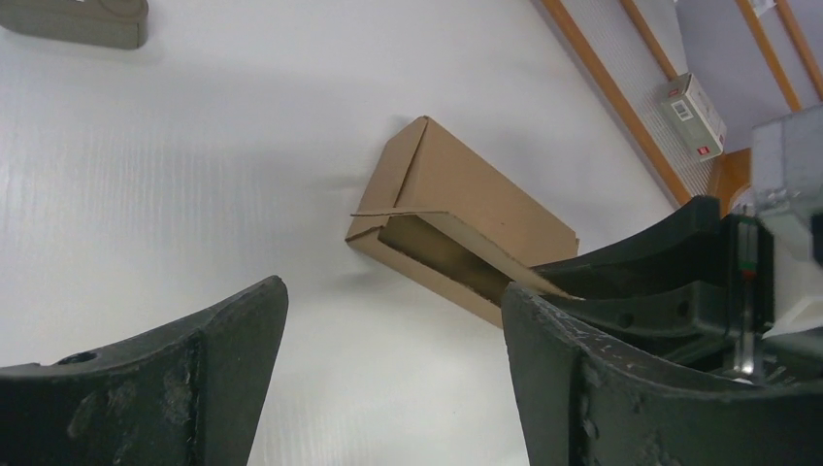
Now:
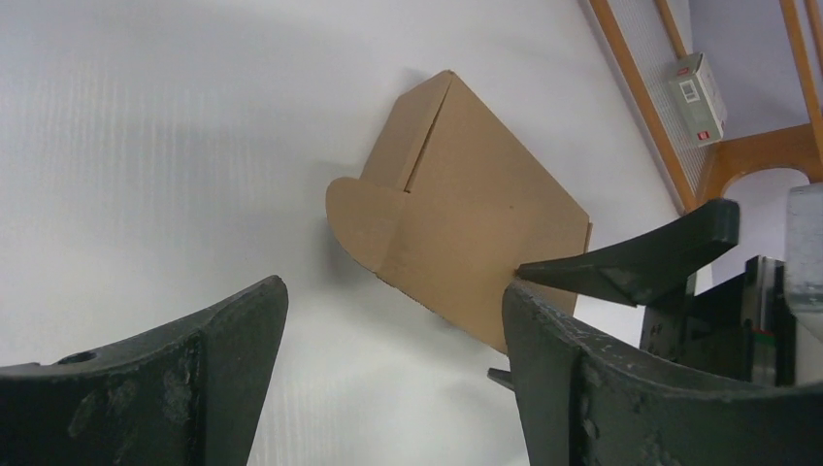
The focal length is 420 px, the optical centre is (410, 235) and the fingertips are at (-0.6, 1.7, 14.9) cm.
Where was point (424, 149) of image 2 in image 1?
[407, 179]
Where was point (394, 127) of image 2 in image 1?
[383, 166]
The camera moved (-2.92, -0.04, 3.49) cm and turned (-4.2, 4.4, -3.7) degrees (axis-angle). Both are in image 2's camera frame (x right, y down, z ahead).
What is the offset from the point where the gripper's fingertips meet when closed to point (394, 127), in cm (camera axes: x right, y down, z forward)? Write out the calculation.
In image 1: (383, 166)
Lens distortion: small
Without the rotation = (383, 166) rotated by (4.2, -4.4, 3.7) degrees = (355, 131)
Shift in x = 355 - 394 = -39 px
Pixels from centre = 355 - 410 = -55 px
Depth = (focal length · move right - pixels from centre · move ahead) / shift = (420 · (-2.92) - (-55) · 3.49) / (-39) = (-1226.4 - (-191.95)) / (-39) = -1034.45 / (-39) = 26.5 cm
Right of the camera = (x - centre x) · depth / focal length = (394 - 410) · 26.5 / 420 = -1.0 cm
Down from the camera = (y - centre y) · depth / focal length = (127 - 235) · 26.5 / 420 = -6.8 cm
Offset = (right, down, depth) - fingertips = (-1.0, -6.8, 26.5) - (-0.6, 1.7, 14.9) = (-0.4, -8.5, 11.6) cm
Would closing now pinch that exact spot? no
